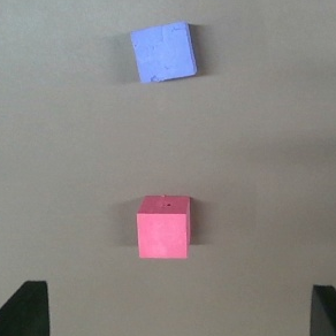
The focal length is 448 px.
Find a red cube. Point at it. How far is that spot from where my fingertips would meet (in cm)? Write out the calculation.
Where the fingertips would meet: at (180, 310), depth: about 16.4 cm
Red cube: at (164, 227), depth: about 54.1 cm
Ahead = object depth - fingertip depth = 54.1 - 16.4 = 37.7 cm
Right of the fingertips: about -4.4 cm
Down from the fingertips: about 4.1 cm
Distance = sqrt(ahead^2 + right^2 + down^2) = sqrt(37.7^2 + (-4.4)^2 + 4.1^2) = 38.2 cm
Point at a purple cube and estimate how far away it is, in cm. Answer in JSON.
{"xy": [164, 52], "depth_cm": 49.4}
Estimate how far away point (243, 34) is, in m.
0.545
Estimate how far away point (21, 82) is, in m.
0.563
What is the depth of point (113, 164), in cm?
58.5
